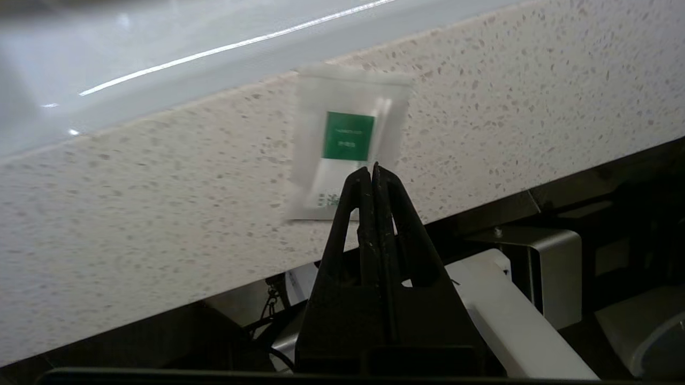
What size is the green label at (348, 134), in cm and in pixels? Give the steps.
Real span: about 2.8 cm
Edge pixels: (346, 159), (351, 114)
Span in the image = sqrt((351 - 346)^2 + (159 - 114)^2) = 45 px
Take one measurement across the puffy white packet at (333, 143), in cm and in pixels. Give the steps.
Real span: about 6.7 cm
Edge pixels: (294, 140), (399, 149)
Span in the image = sqrt((399 - 294)^2 + (149 - 140)^2) = 105 px
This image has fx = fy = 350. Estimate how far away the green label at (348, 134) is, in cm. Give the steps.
Depth = focal length * real span / span in the image = 350 * 2.8 / 45 = 21.8 cm
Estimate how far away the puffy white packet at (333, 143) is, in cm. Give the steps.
Depth = focal length * real span / span in the image = 350 * 6.7 / 105 = 22.3 cm
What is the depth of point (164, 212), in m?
0.215
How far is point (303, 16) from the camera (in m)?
0.300
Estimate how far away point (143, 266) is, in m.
0.227
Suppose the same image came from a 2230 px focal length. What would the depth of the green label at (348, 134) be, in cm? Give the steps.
Depth = focal length * real span / span in the image = 2230 * 2.8 / 45 = 138.8 cm
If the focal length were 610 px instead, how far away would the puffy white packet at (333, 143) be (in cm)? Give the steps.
Depth = focal length * real span / span in the image = 610 * 6.7 / 105 = 38.9 cm
